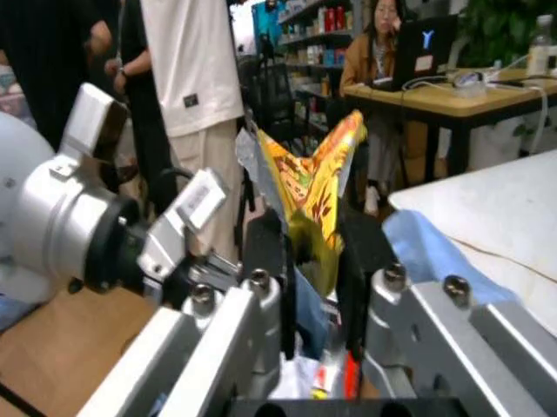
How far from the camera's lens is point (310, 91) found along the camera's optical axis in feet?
10.20

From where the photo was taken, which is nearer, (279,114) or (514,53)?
(514,53)

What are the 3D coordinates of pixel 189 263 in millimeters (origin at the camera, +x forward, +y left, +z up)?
(237, 73, -33)

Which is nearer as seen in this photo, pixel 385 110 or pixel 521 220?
pixel 521 220

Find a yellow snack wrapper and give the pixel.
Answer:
(314,187)

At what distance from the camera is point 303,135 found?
10.373ft

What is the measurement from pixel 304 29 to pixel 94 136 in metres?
3.59

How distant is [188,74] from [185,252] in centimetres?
85.9

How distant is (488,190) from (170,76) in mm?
941

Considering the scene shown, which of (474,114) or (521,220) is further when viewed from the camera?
(474,114)

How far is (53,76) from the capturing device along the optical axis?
1389 millimetres

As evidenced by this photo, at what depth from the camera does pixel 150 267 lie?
22.7 centimetres

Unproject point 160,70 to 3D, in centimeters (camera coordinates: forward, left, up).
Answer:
(97.6, 40.1, 36.7)

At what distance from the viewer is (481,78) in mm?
1185

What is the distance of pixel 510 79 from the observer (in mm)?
1313

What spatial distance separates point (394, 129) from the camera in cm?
189.7

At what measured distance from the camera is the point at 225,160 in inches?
42.61

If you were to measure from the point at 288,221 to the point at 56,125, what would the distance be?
1813mm
